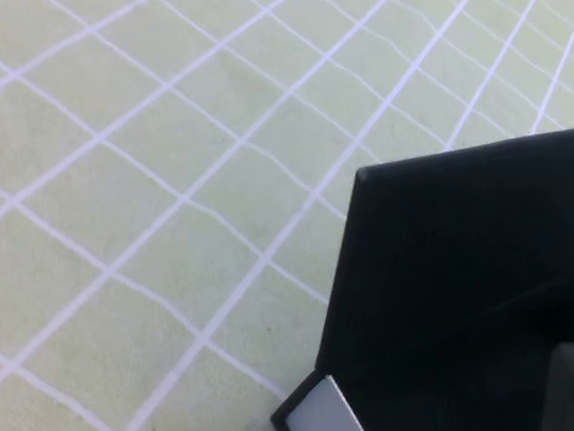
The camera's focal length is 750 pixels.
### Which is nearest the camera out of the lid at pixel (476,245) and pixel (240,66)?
lid at pixel (476,245)

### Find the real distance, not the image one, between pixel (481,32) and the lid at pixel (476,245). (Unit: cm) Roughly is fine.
27

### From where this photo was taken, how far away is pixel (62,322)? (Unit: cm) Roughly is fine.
24

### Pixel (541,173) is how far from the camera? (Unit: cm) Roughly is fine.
24

